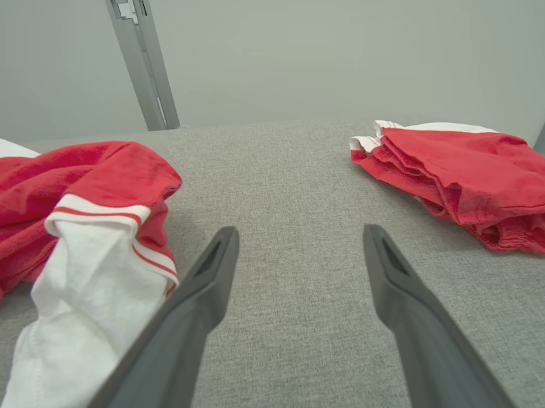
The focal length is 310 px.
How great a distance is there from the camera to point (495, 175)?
205 millimetres

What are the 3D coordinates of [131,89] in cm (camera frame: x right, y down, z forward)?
(-29.7, -24.3, 67.4)

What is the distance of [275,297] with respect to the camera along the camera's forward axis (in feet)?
0.625

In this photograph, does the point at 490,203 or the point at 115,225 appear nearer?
the point at 115,225

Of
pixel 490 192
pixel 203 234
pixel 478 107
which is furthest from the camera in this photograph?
pixel 478 107

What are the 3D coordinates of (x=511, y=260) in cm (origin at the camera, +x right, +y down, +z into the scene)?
(16.6, 3.9, 20.5)

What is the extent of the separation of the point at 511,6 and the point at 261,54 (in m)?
0.521

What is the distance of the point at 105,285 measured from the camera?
0.141 m

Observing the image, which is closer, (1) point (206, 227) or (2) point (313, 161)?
(1) point (206, 227)

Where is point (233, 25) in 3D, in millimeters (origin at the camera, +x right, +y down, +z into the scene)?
(-75, -351, 620)

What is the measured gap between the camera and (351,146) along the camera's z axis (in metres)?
0.305

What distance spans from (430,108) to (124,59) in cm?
68.0

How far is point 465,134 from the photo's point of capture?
0.971ft

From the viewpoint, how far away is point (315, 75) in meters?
0.679

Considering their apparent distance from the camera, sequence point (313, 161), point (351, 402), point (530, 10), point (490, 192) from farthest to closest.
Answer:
point (530, 10)
point (313, 161)
point (490, 192)
point (351, 402)

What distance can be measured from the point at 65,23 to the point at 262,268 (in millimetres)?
666

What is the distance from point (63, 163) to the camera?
8.05 inches

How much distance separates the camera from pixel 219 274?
0.087m

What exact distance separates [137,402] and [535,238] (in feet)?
0.824

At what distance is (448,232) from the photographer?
0.746 feet

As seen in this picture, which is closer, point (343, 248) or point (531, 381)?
point (531, 381)

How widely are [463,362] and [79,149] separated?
0.227 metres

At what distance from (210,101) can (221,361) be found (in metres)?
0.637
